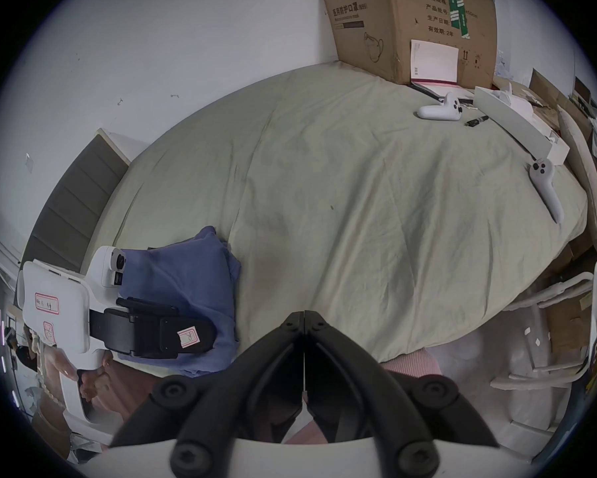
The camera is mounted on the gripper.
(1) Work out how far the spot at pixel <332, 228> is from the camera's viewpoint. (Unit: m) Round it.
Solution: around 0.21 meters
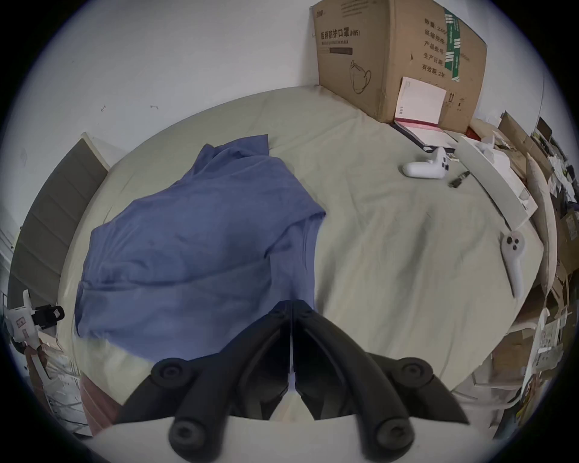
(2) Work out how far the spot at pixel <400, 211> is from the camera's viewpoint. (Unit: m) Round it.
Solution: around 0.22 meters
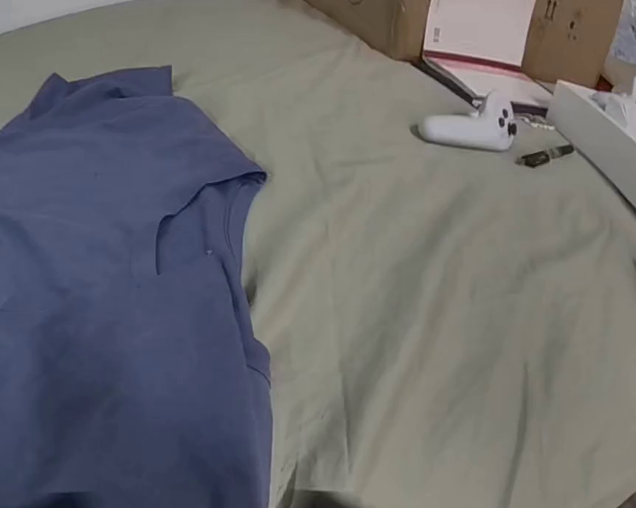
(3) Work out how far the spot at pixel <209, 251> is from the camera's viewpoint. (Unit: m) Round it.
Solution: around 0.27 meters
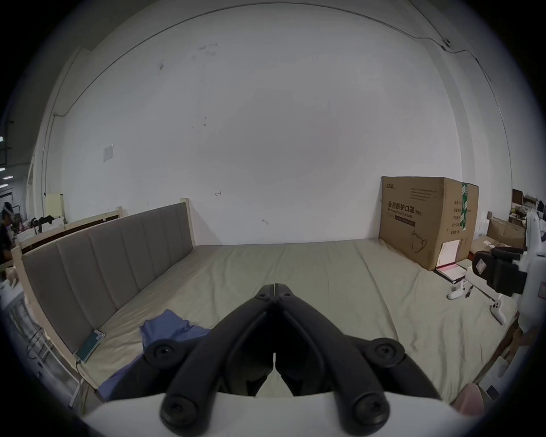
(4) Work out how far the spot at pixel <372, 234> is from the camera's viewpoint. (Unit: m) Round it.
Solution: around 1.14 meters
